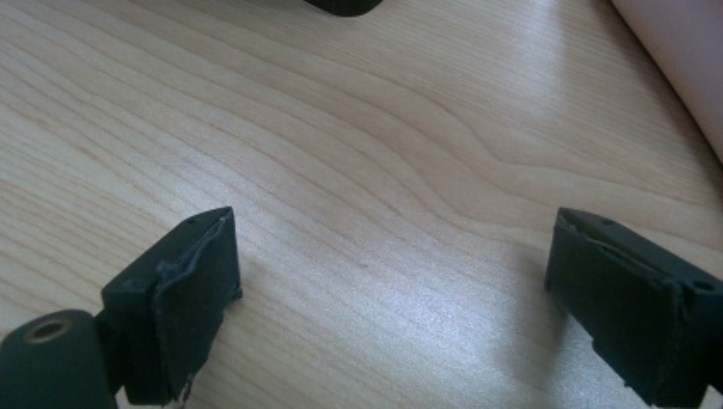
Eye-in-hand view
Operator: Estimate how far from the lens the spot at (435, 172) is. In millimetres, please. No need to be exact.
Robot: around 117 mm
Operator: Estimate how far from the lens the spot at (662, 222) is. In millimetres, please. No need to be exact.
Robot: around 110 mm
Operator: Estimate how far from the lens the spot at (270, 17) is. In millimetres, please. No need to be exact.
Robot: around 151 mm
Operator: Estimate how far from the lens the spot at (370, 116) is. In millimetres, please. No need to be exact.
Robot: around 128 mm
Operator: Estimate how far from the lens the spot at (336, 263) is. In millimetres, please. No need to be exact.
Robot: around 104 mm
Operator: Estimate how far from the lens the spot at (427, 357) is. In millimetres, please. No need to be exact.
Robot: around 93 mm
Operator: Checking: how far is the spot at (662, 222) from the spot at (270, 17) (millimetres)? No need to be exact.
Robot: around 157 mm
